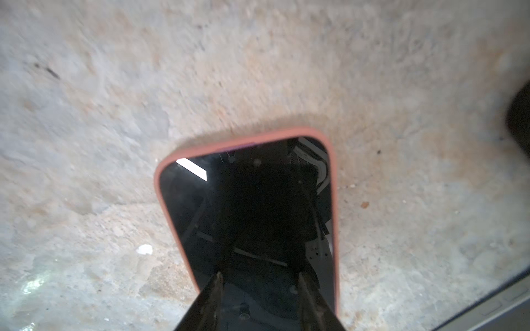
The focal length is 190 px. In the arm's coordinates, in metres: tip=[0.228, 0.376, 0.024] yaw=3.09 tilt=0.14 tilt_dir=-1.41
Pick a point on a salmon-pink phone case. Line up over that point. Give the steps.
Salmon-pink phone case: pixel (280, 135)
Where the gripper would land: (253, 267)
Gap right in the picture ≈ 0.011 m
Gap up in the picture ≈ 0.069 m
Picture right, in the arm's axes = (cos(yaw), sin(yaw)) = (cos(3.09), sin(3.09)) = (-0.999, 0.052)
Picture up, in the arm's axes = (-sin(yaw), cos(yaw)) = (-0.052, -0.999)
Move = gap right × picture right + gap up × picture up = 0.011 × (-0.999, 0.052) + 0.069 × (-0.052, -0.999) = (-0.015, -0.068) m
New position = tip + move = (0.228, 0.376) + (-0.015, -0.068) = (0.213, 0.308) m
Distance to move = √((-0.015)² + (-0.068)²) = 0.070 m
Lined up to begin with (within 0.02 m)? 0.070 ≥ 0.02, so no
